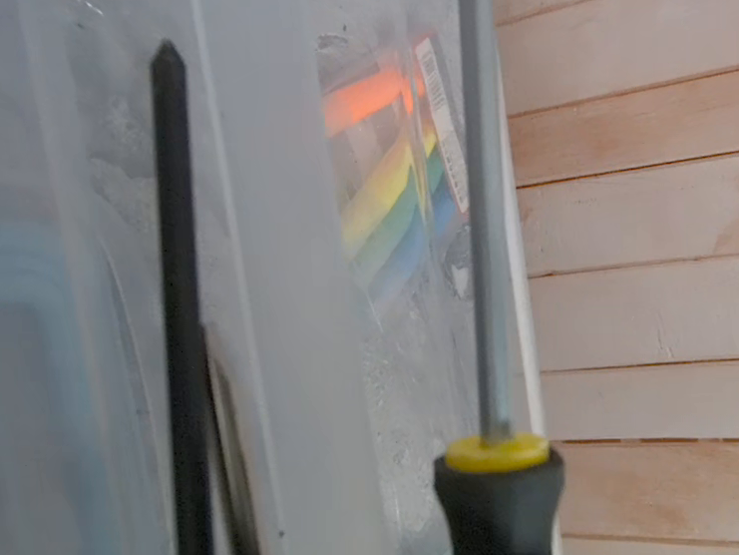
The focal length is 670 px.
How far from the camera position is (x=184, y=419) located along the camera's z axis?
9.3cm

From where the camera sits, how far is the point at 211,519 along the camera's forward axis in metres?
0.094

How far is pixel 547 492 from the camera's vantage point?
85 mm

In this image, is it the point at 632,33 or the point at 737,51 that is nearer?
the point at 737,51

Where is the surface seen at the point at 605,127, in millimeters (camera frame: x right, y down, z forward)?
(180, -106, 482)

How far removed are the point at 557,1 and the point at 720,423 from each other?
0.323 meters

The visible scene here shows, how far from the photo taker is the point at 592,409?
48.4 cm

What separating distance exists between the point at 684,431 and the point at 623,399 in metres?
0.048

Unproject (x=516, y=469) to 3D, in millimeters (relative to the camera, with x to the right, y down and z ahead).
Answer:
(19, 23, 85)

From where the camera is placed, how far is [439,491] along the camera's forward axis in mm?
89

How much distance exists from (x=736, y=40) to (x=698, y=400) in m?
0.240

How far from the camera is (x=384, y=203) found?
1.039 feet

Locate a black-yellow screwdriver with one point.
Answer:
(478, 168)

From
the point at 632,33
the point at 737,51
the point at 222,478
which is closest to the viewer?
the point at 222,478

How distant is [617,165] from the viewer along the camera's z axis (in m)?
0.476

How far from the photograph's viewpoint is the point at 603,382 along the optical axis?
480 mm

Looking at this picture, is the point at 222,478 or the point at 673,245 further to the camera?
the point at 673,245

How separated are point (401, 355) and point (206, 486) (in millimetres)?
246
